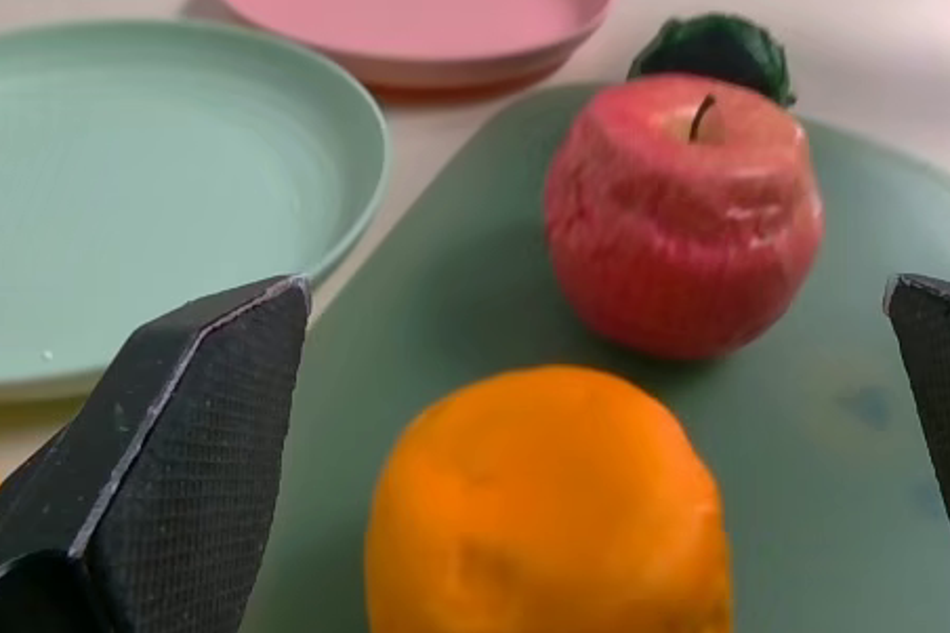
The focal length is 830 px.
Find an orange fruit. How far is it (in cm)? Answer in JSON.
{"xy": [549, 596], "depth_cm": 12.7}
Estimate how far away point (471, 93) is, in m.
0.358
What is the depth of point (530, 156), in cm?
32.1
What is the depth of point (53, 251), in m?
0.261
